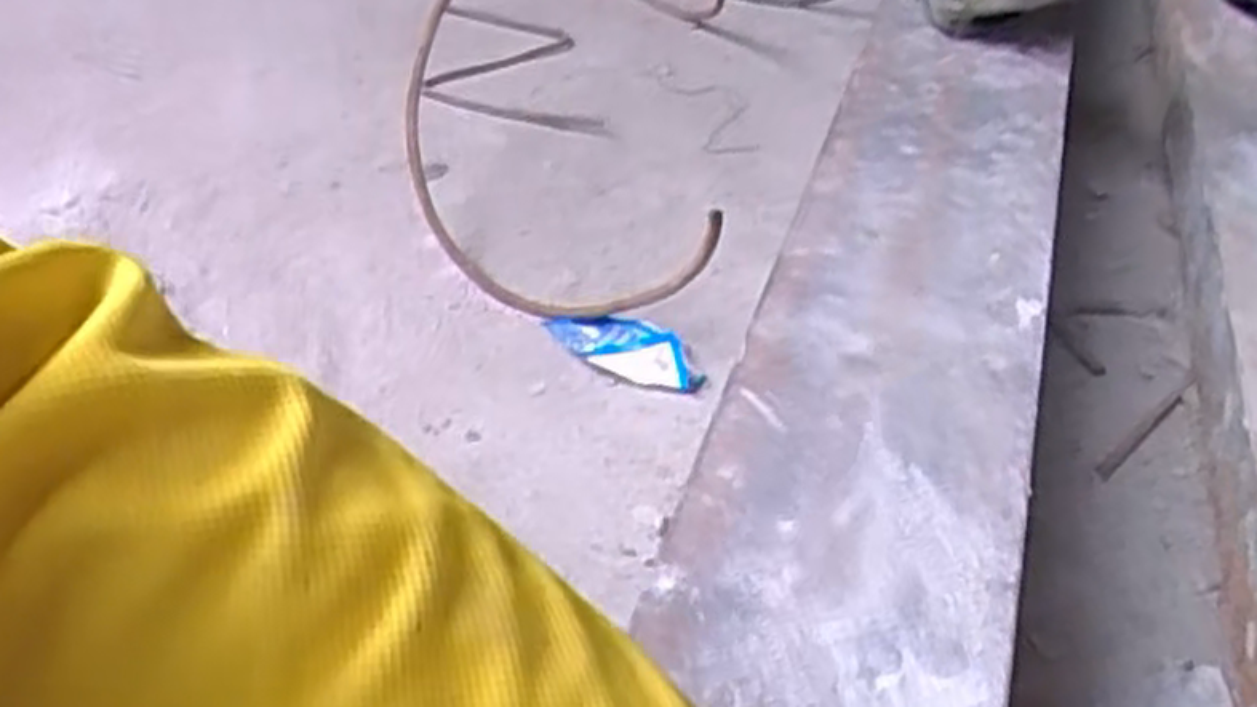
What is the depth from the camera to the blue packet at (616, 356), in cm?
75.2
